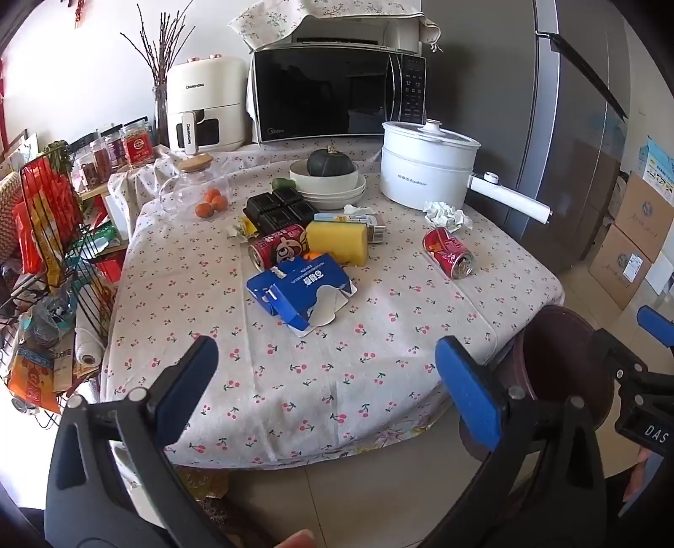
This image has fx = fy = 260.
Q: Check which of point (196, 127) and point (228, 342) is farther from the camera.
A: point (196, 127)
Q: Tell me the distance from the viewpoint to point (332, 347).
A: approximately 28.9cm
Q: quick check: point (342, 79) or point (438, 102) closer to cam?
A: point (342, 79)
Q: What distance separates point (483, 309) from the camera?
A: approximately 31.2cm
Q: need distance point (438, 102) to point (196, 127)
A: approximately 78.4cm
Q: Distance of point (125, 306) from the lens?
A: approximately 31.9cm
